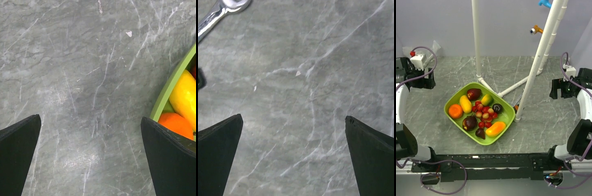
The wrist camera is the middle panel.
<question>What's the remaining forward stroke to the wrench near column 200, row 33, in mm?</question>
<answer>about 177 mm</answer>
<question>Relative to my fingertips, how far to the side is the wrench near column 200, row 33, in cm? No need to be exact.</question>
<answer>left 15 cm</answer>
